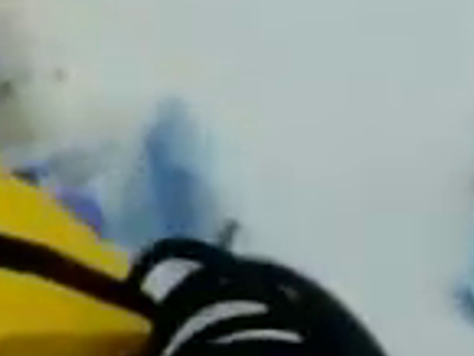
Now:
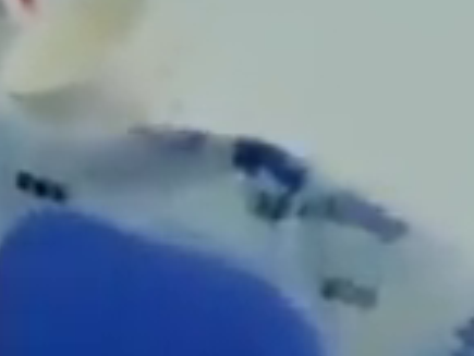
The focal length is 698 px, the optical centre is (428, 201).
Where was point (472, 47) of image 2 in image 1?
out of view
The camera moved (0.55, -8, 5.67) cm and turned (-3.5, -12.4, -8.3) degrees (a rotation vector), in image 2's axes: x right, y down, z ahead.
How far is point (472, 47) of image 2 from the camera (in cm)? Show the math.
Match in image 1: out of view, so can't triangulate
Depth: about 32.2 cm
